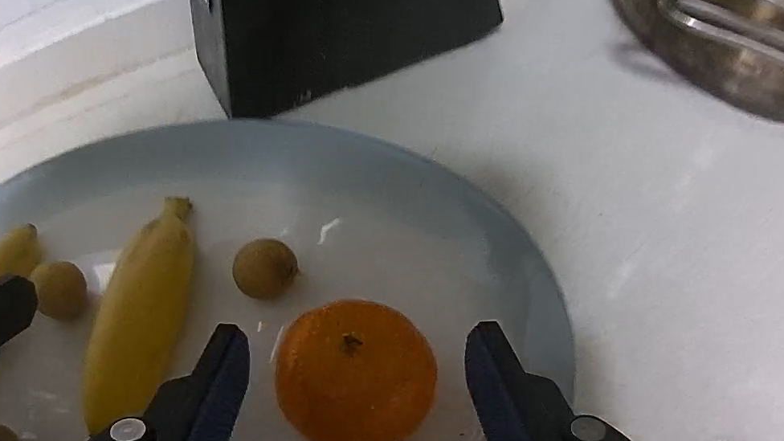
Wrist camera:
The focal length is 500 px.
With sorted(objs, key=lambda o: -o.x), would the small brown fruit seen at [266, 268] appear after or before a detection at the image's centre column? after
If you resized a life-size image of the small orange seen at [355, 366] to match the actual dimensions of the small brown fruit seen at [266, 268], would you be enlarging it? no
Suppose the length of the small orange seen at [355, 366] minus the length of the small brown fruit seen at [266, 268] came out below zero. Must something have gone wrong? yes
